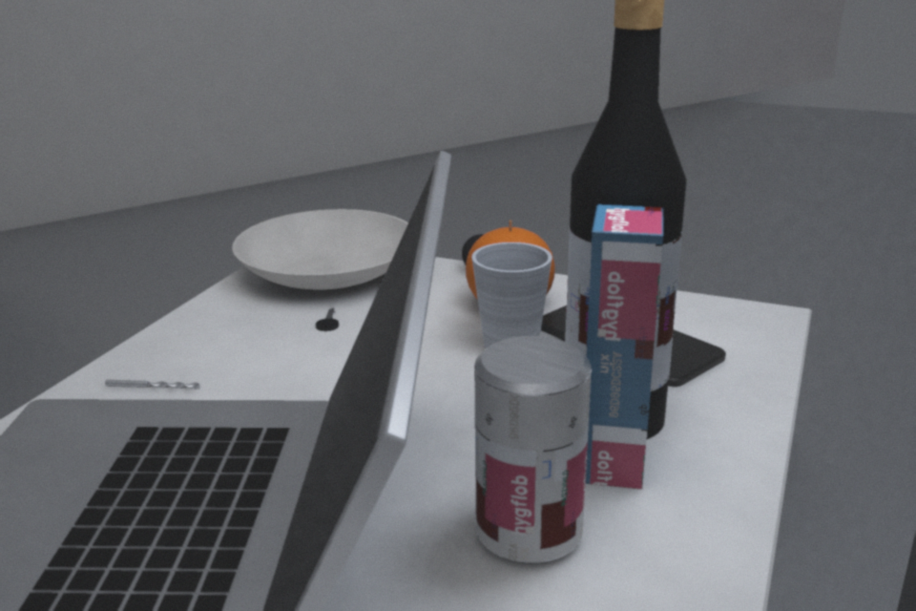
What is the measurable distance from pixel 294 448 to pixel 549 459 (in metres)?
0.209

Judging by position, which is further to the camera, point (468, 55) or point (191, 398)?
point (468, 55)

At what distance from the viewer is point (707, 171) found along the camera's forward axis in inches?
149.88

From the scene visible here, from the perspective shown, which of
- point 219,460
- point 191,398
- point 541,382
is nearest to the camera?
point 541,382

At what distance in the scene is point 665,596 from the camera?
1.729 feet

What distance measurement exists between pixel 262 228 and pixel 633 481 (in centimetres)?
53.7

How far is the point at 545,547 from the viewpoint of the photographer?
54.4 cm

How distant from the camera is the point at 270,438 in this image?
2.157 feet

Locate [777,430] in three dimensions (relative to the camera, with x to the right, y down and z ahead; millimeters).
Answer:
(233, 91, 681)

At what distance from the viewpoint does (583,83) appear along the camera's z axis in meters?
4.467

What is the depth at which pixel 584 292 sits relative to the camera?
2.074 feet

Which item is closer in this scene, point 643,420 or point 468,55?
point 643,420

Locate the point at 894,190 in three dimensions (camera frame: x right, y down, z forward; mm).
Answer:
(1658, -437, 3544)

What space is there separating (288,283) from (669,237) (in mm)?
407

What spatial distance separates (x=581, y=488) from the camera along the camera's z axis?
546 mm

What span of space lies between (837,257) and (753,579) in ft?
8.656

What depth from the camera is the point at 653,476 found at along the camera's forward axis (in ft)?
2.069
